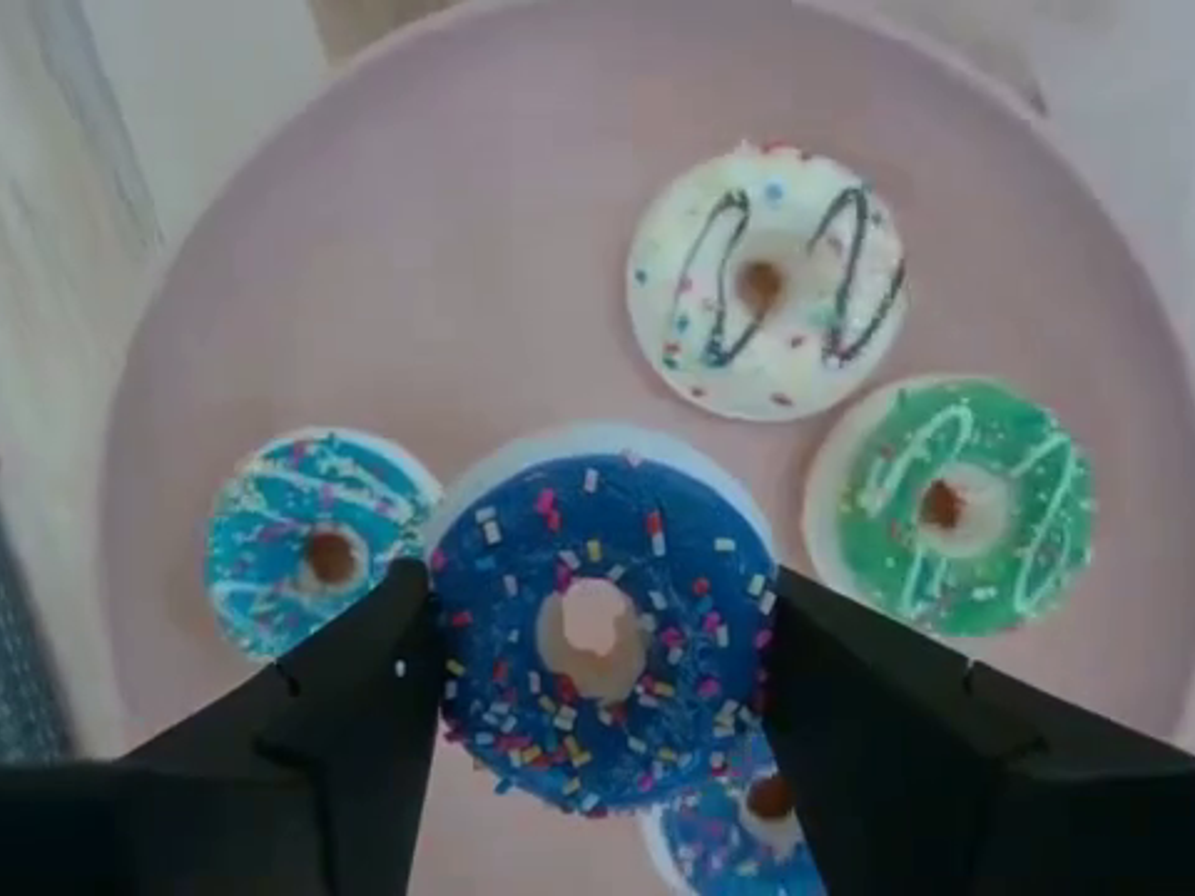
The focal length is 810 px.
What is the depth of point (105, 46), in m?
0.17
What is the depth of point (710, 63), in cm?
14.3
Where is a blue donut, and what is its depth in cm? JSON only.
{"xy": [715, 859], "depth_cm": 14.4}
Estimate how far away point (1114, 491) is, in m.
0.14
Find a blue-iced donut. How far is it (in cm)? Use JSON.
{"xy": [598, 501], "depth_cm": 8.8}
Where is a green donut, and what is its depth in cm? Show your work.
Location: (964, 523)
Edges: (857, 455), (1082, 567)
Span in the image = √((1082 - 857)² + (567 - 455)²) = 251 px
Actual span ≈ 4.3 cm
Distance from the camera = focal length · actual span / span in the image = 810 · 4.3 / 251 = 13.9 cm
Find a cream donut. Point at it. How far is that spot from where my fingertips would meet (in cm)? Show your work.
Where the fingertips would meet: at (593, 594), depth ≈ 10.9 cm
Cream donut: at (770, 297), depth ≈ 14.1 cm
Forward = object depth - fingertip depth = 14.1 - 10.9 = 3.2 cm
Right of the fingertips ≈ 3.4 cm
Down from the fingertips ≈ -4.6 cm
Total distance = √(forward² + right² + down²) = √(3.2² + 3.4² + (-4.6)²) = 6.6 cm
